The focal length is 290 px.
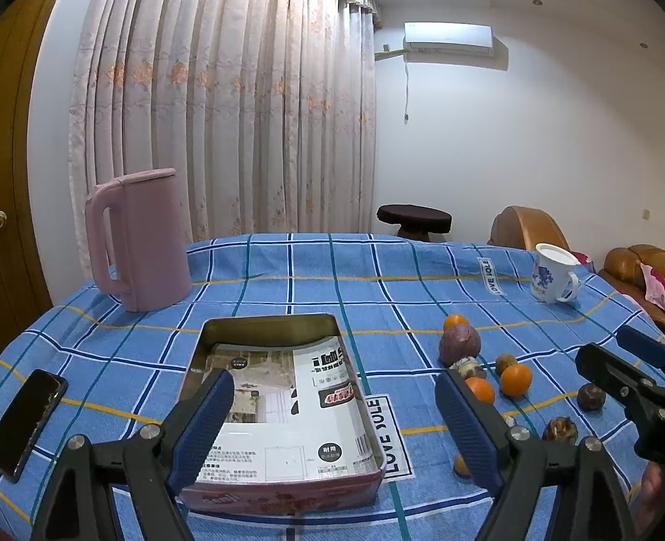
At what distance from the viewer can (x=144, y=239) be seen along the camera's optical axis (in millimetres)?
366

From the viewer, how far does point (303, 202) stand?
1.816 m

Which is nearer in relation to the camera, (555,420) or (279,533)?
(279,533)

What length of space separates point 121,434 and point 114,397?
0.180 feet

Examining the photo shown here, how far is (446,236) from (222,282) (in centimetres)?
250.5

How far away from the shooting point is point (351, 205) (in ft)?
7.903

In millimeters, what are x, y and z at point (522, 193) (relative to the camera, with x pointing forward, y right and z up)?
(2164, 1717, 736)

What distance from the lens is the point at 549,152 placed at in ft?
6.247

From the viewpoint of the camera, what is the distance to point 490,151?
7.177ft

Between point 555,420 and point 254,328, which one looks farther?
point 254,328

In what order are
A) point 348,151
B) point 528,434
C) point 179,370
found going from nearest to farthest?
1. point 528,434
2. point 179,370
3. point 348,151

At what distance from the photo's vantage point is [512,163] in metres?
2.125

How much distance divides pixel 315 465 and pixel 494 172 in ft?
9.001

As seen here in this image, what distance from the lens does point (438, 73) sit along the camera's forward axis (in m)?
2.113

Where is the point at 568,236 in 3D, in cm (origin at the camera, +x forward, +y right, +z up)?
(203.2, 219.7, 36.8)

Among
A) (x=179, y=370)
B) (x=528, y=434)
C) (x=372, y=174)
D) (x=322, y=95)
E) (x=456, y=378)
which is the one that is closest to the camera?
(x=528, y=434)

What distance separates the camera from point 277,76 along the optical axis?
1266mm

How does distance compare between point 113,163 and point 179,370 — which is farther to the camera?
point 113,163

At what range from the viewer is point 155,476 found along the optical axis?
47mm

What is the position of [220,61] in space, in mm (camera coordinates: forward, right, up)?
(1012, -510, 981)

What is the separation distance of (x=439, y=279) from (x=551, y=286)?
0.237 m

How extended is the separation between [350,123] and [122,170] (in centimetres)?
182.5

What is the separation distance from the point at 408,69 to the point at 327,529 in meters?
3.049
